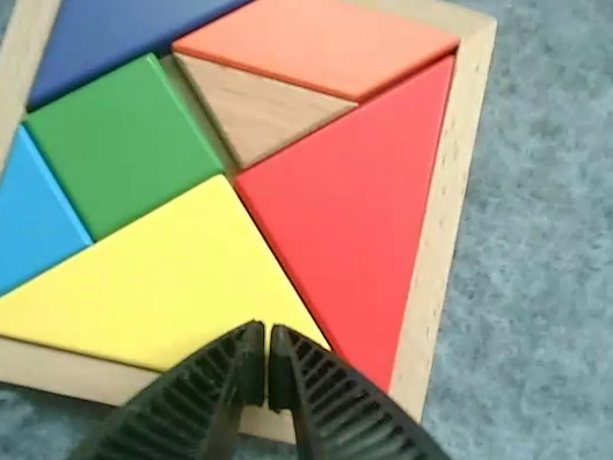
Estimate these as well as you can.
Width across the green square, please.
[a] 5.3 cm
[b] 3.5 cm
b

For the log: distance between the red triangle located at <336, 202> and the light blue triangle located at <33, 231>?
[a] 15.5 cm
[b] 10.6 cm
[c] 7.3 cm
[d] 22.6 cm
c

